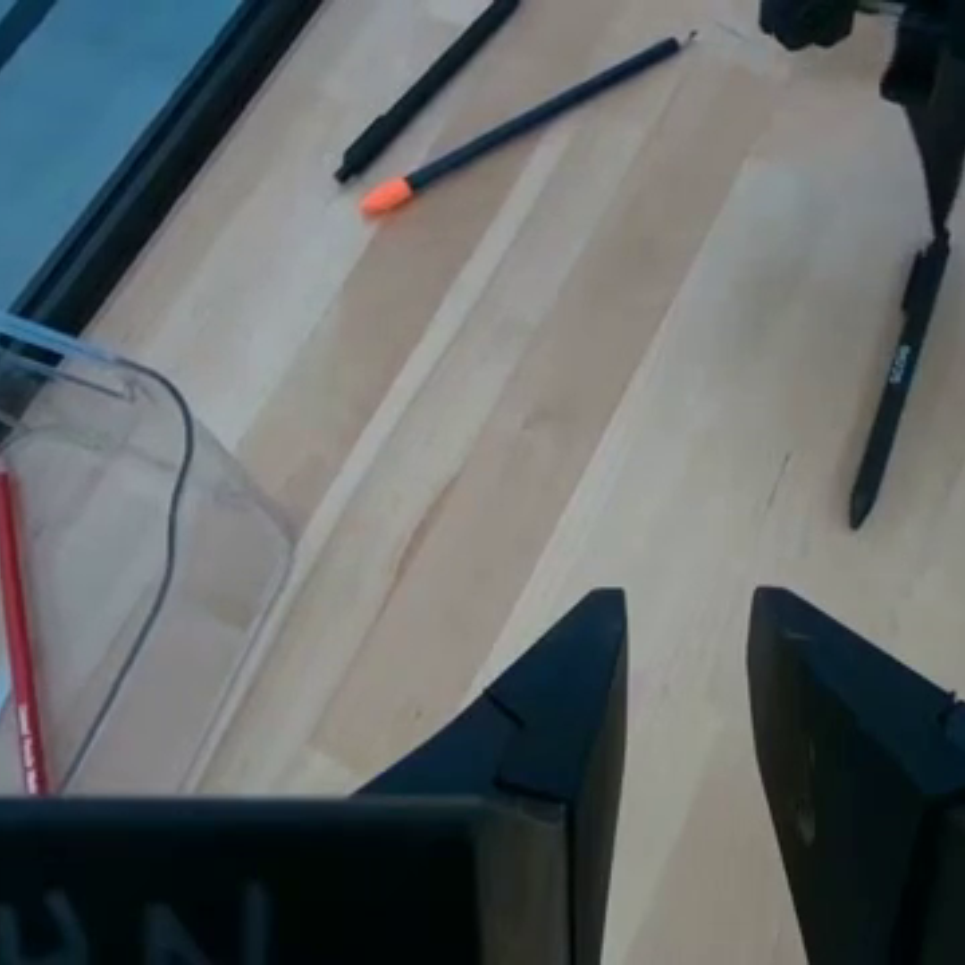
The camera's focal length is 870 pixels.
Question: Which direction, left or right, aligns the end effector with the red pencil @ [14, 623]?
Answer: Left.

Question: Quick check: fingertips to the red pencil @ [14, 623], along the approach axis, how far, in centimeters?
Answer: 21.2 cm.

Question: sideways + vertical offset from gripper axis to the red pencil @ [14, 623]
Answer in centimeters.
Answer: Left by 25.1 cm / down by 11.4 cm.

